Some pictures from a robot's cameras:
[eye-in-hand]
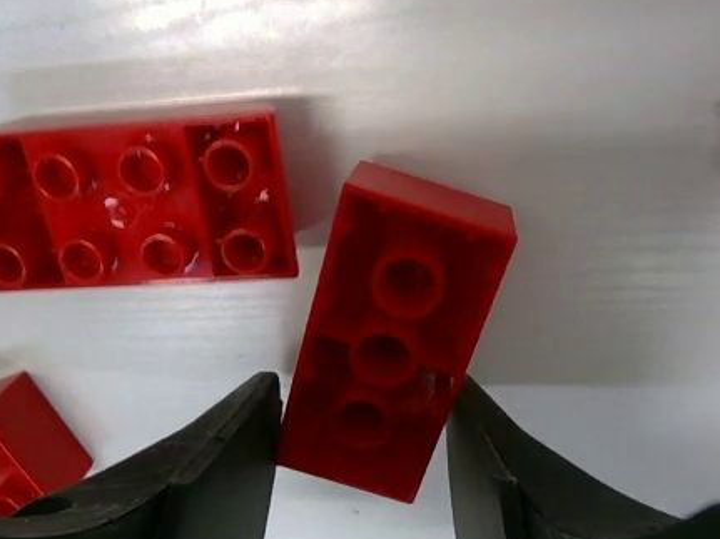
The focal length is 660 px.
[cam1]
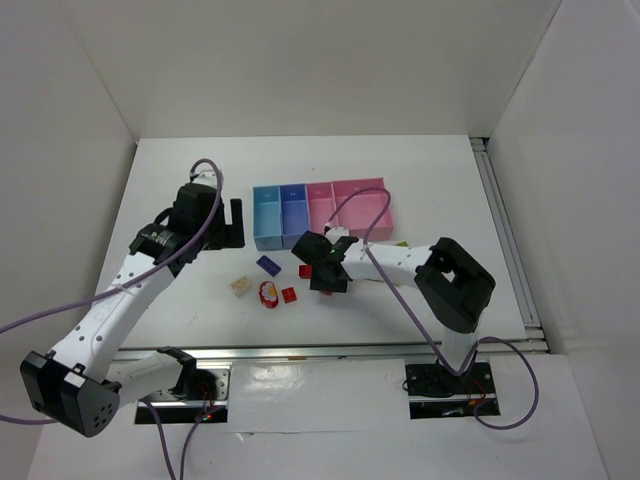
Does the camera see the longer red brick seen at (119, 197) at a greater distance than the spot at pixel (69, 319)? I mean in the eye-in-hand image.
nope

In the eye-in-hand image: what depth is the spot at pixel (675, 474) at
roughly 6.1 inches

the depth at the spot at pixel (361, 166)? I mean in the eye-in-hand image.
roughly 5.1 inches

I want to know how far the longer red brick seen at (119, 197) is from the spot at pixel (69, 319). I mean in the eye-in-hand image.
roughly 1.9 inches

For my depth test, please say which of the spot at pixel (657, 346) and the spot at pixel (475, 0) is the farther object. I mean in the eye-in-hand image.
the spot at pixel (657, 346)

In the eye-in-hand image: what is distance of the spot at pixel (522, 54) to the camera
roughly 4.8 inches

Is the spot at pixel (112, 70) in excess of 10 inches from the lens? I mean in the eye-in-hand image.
nope

